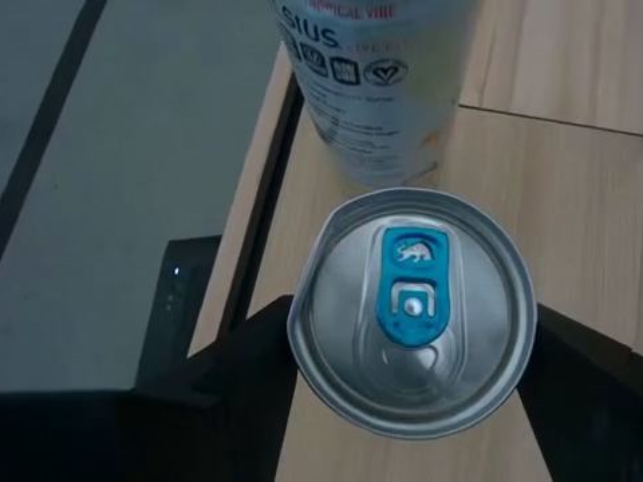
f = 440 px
Please give the horizontal and the vertical move that line up the jaws with the blue-tabbed lid @ (413,303). Tell me briefly.
=> Adjust 3 millimetres left and 17 millimetres up.
Please tell me the depth of the blue-tabbed lid @ (413,303) as seen from the camera. Tell me briefly.
=> Roughly 83 millimetres.
